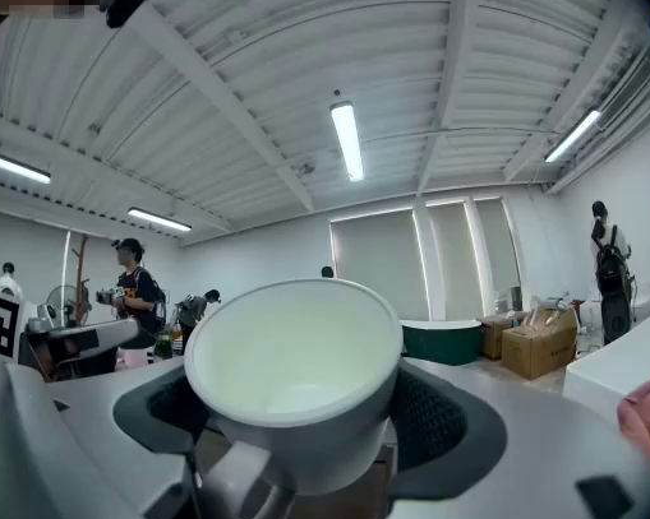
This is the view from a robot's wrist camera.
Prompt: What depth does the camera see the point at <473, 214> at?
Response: 331.0 centimeters

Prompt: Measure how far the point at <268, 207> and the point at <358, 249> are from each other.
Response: 204.9 centimeters

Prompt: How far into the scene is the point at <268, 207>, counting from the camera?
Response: 388.3 centimeters

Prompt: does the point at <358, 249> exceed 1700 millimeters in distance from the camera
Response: Yes

